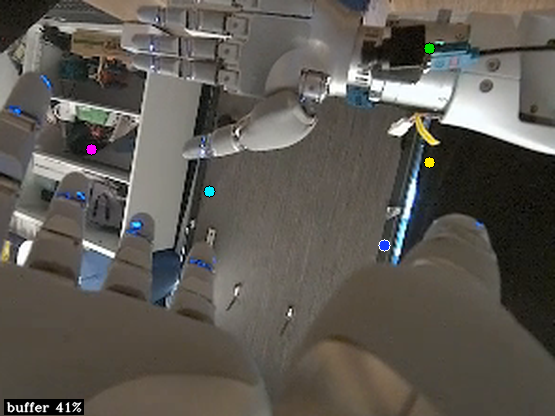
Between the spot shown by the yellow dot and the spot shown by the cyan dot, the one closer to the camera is the spot shown by the yellow dot.
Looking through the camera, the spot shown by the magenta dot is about 2.00 metres away.
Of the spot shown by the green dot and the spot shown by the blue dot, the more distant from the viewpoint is the spot shown by the blue dot.
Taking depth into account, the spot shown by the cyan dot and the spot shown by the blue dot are 0.85 metres apart.
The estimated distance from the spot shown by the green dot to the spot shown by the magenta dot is 2.01 metres.
